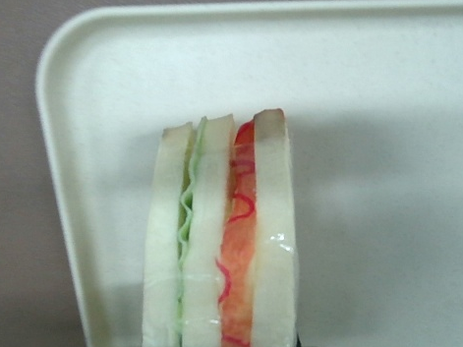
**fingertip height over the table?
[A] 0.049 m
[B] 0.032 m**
B

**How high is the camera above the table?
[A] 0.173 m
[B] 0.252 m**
A

